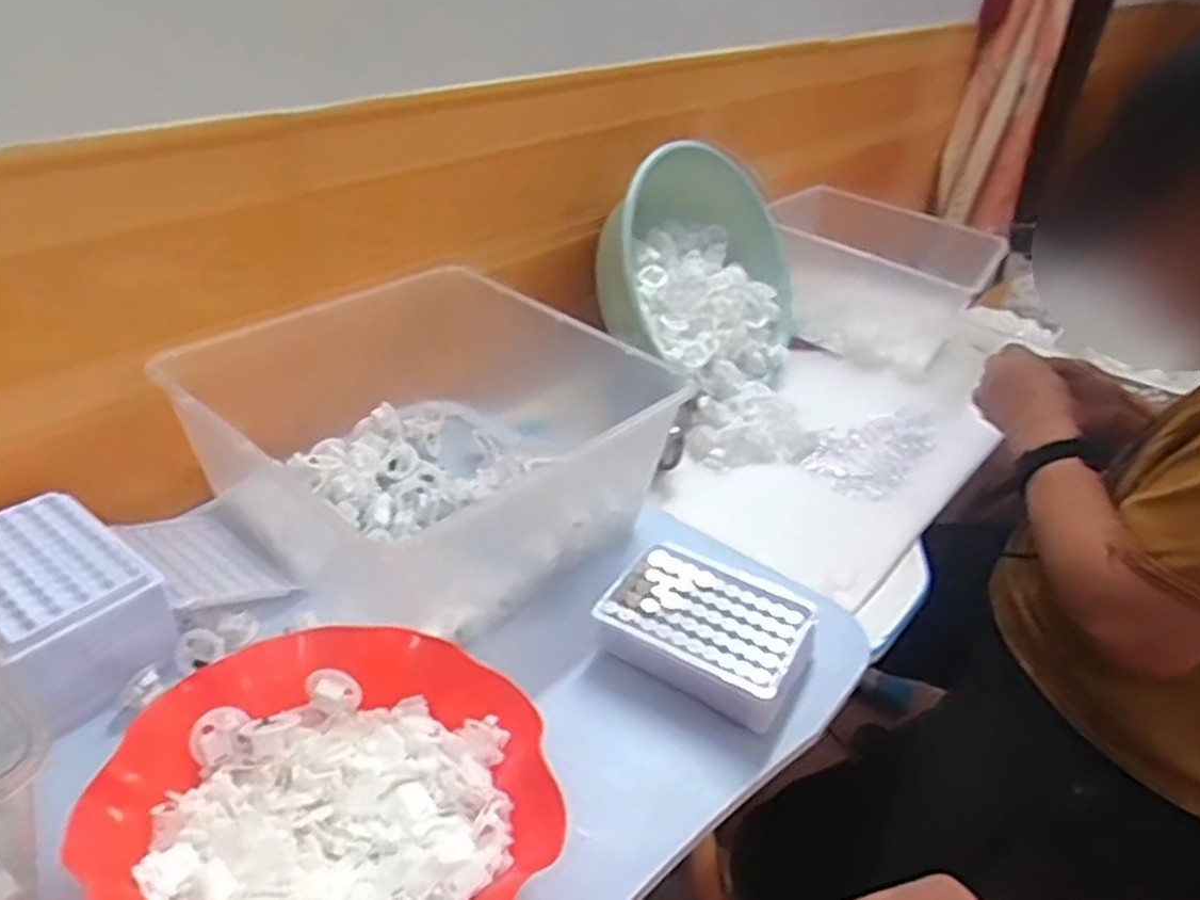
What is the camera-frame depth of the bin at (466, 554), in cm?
67.4
